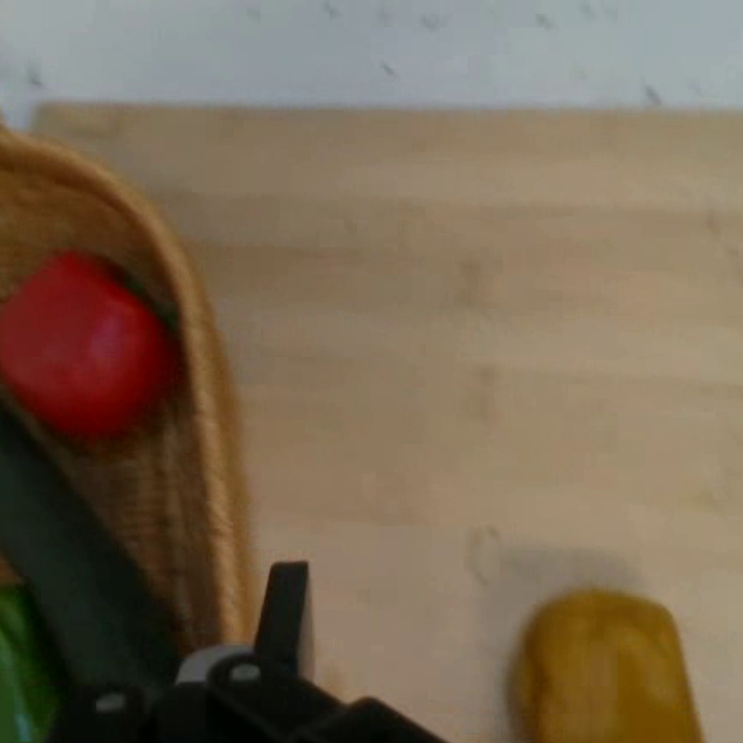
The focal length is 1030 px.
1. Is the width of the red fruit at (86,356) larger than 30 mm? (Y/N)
Y.
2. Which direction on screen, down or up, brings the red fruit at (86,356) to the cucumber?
Down.
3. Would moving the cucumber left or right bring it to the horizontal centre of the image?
Right.
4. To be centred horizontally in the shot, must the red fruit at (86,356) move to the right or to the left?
Right.
